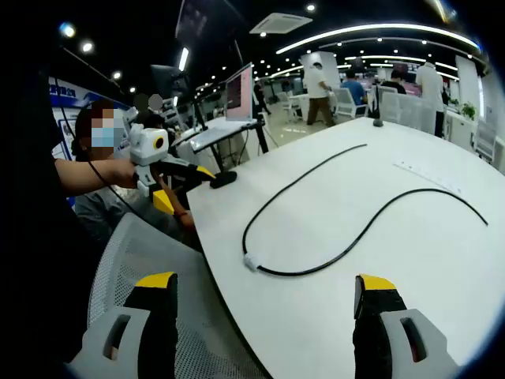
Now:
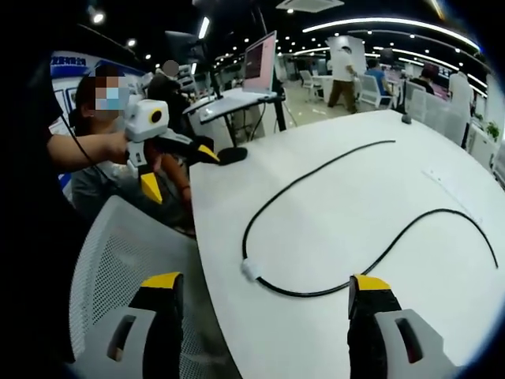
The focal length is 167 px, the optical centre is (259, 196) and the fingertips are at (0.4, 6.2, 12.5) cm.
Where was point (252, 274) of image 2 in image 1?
[254, 264]
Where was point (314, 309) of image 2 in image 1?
[310, 284]
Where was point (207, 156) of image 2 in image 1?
[206, 176]
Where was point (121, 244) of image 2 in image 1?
[137, 256]
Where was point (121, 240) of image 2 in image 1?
[137, 253]
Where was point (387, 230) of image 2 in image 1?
[364, 215]
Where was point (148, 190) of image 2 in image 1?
[161, 204]
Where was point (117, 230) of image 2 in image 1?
[133, 244]
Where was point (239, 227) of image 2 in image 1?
[238, 233]
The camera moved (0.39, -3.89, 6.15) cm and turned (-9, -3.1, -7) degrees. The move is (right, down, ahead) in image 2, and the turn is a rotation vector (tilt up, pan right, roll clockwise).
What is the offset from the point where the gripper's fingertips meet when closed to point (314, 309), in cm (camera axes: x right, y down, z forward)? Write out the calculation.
Match in image 1: (310, 284)
Lens distortion: too large to triangulate
Depth by eye ≈ 16.9 cm
Right of the camera ≈ 7.0 cm
Down from the camera ≈ 14.5 cm
Offset = (right, down, depth) - fingertips = (7.0, 14.5, 16.9) - (0.4, 6.2, 12.5) = (6.6, 8.3, 4.4) cm
Is that point where the fingertips would close? no
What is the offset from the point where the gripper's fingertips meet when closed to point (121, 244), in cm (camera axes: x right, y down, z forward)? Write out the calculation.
Match in image 1: (137, 256)
Lens distortion: too large to triangulate
Depth by eye ≈ 18.3 cm
Right of the camera ≈ -21.2 cm
Down from the camera ≈ 7.4 cm
Offset = (right, down, depth) - fingertips = (-21.2, 7.4, 18.3) - (0.4, 6.2, 12.5) = (-21.6, 1.2, 5.8) cm
Is that point where the fingertips would close? no
